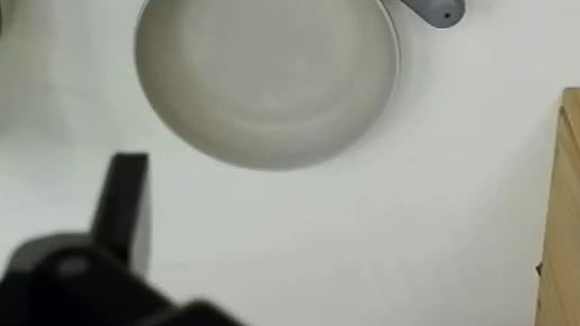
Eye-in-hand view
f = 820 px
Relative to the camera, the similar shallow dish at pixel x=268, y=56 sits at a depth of 29 in.
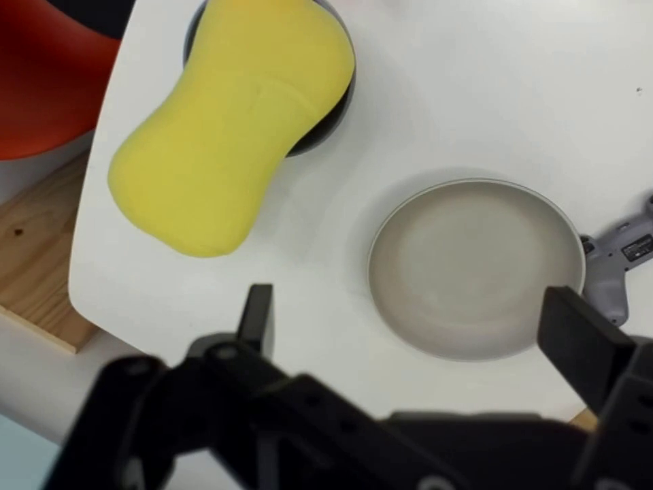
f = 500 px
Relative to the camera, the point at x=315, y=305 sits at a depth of 26 in.
